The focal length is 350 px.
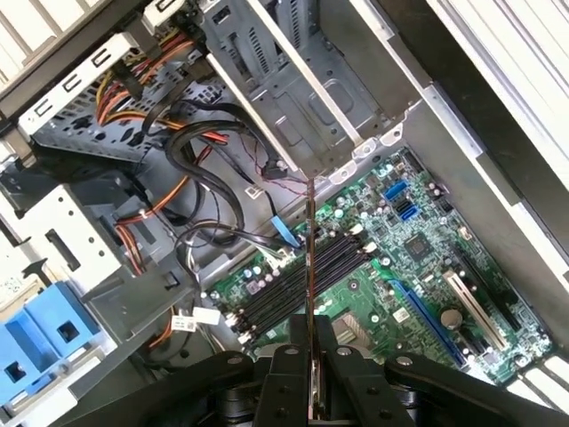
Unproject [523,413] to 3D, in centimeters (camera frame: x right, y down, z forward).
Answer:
(5.6, 4.6, 8.1)

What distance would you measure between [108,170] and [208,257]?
0.423 ft

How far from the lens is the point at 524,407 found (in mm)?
84

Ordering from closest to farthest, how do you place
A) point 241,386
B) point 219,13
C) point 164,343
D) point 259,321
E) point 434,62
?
point 241,386 < point 434,62 < point 219,13 < point 259,321 < point 164,343

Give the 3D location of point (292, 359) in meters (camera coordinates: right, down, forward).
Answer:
(0.002, 0.045, 0.110)

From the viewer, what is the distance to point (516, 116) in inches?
6.81

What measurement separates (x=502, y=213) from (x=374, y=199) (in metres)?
0.111

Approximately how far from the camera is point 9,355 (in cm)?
20.9

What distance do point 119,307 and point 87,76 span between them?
0.482ft

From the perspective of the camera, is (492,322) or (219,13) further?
(492,322)

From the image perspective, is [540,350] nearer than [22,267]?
No

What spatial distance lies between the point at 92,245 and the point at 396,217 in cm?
25.7

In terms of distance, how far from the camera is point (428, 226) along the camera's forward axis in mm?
336

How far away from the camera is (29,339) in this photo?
214 millimetres

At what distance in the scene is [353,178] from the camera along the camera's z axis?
0.344 meters

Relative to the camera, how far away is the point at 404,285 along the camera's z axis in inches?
13.46

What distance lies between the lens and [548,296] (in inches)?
11.24

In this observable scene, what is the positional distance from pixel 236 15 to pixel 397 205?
8.30 inches

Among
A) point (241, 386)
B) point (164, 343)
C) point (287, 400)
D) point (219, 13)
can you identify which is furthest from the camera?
point (164, 343)

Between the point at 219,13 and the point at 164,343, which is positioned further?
the point at 164,343

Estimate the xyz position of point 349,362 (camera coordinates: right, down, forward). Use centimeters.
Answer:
(2.1, 4.6, 11.1)

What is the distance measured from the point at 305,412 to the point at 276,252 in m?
0.243

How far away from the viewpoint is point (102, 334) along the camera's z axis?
21.5cm
